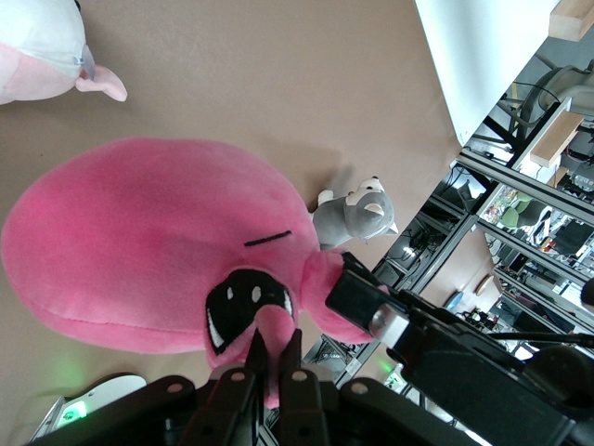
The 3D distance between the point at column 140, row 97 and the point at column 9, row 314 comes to 35.9 cm.
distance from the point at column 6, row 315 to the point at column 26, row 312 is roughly 2.3 cm
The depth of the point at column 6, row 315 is 50.3 cm.
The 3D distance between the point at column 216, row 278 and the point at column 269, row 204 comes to 5.3 cm.
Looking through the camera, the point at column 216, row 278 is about 19.3 cm away.
